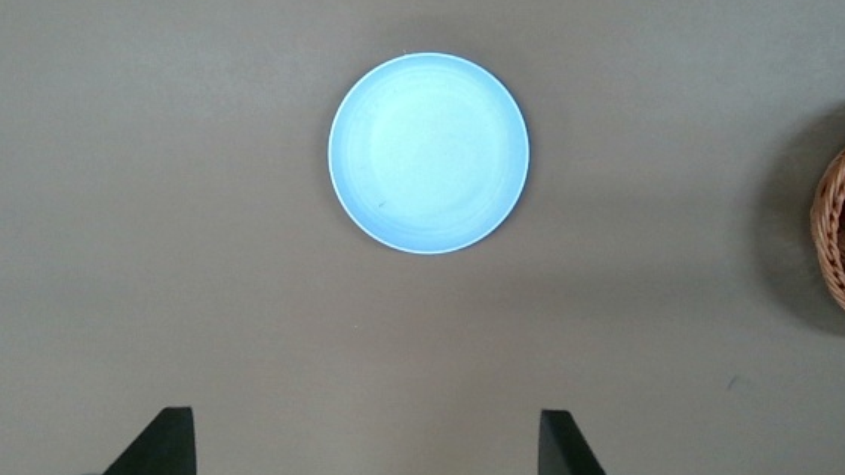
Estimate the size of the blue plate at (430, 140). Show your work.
Actual size ≈ 19.7 cm
Edge pixels: (429, 53), (429, 252)
Size in the image = 252 − 53 = 199 px
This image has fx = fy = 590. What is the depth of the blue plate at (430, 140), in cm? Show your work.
Distance = focal length × actual size ÷ size in the image = 590 × 19.7 ÷ 199 = 58.4 cm
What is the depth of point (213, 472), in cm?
67.9
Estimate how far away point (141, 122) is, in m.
0.613
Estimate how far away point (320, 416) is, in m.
0.660
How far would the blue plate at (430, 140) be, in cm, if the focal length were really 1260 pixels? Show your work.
Distance = focal length × actual size ÷ size in the image = 1260 × 19.7 ÷ 199 = 124.7 cm
